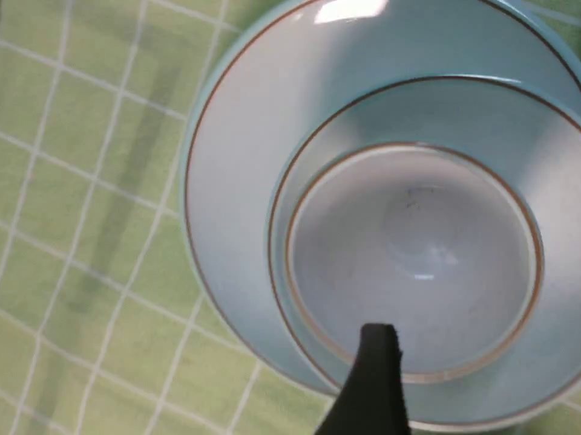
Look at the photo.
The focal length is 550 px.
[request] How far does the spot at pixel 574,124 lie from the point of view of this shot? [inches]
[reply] Approximately 6.5 in.
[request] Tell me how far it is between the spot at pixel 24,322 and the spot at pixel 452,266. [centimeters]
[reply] It's about 23.8 cm.
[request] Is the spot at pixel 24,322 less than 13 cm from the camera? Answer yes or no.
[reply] No.
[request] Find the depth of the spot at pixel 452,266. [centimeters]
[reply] I'd estimate 20.8 cm.
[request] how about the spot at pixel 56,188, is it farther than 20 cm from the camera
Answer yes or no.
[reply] Yes.
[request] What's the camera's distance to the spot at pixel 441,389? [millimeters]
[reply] The spot at pixel 441,389 sits about 195 mm away.
